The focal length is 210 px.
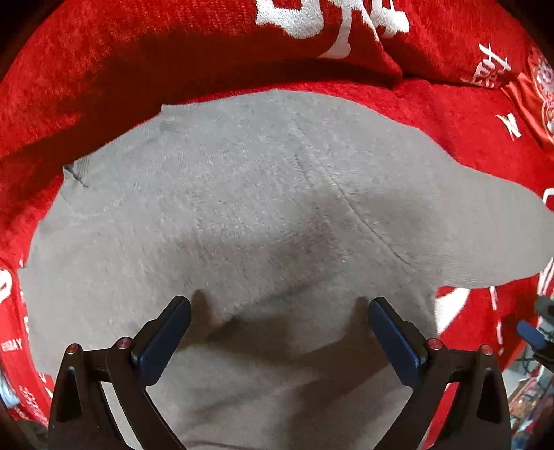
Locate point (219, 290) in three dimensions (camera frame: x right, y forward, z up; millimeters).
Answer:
(-33, 112, -31)

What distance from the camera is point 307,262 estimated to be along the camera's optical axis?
11.6cm

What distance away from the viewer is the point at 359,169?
12.4 cm

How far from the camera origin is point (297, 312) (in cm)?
11.3

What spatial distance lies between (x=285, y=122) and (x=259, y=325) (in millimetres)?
128

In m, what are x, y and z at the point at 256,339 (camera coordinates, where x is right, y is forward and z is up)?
(-0.013, 0.110, -0.059)

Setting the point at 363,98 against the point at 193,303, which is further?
the point at 363,98

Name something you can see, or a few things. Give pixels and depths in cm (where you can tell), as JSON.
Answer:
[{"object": "red blanket", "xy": [104, 87]}, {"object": "red cushion", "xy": [173, 35]}, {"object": "grey knit garment", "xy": [242, 208], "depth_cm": 11.8}]

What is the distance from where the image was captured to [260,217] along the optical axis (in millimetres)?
116

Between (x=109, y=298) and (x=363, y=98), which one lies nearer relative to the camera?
(x=109, y=298)

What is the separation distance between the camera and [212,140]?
12.8cm

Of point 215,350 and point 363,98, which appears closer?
point 215,350

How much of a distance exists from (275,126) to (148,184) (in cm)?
9.4

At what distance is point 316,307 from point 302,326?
0.014m

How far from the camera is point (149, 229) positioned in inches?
4.60

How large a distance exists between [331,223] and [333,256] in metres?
0.019

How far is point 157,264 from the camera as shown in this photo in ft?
0.369

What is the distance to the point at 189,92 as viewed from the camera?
0.142m
